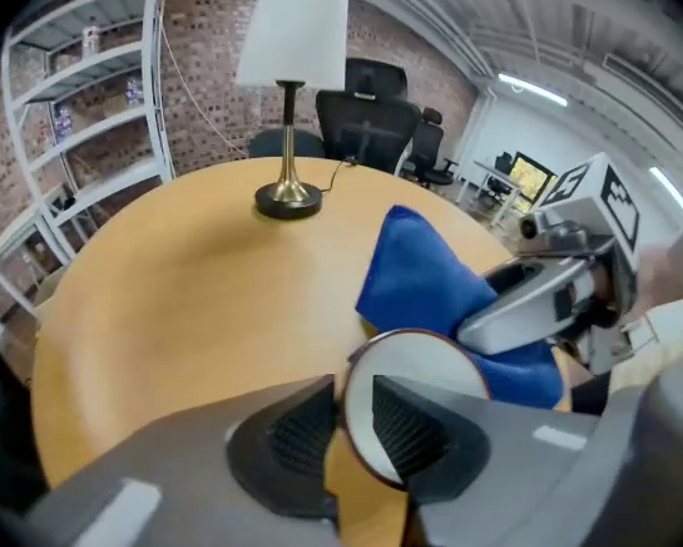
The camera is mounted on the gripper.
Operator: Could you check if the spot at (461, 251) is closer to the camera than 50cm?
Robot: yep
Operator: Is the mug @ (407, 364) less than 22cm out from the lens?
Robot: yep
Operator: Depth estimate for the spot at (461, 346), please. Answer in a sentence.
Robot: From where the picture was taken, the spot at (461, 346) is about 9.6cm away.
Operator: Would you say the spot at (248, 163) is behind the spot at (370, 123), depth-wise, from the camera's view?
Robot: nope
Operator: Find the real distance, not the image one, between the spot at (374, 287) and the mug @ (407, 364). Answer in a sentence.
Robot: In the real scene, the spot at (374, 287) and the mug @ (407, 364) are separated by 5.0cm, point to point.
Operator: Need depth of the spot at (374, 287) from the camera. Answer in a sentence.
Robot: From the viewpoint of this photo, the spot at (374, 287) is 10.7cm away.
